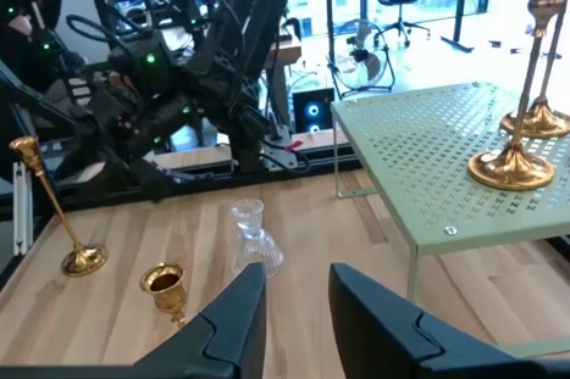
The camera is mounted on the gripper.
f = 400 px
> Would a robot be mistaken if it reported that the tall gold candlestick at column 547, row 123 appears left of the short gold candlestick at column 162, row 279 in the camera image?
yes
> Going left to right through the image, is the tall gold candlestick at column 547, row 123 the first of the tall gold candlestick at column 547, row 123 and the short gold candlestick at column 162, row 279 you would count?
no
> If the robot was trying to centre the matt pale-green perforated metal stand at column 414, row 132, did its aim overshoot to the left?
yes
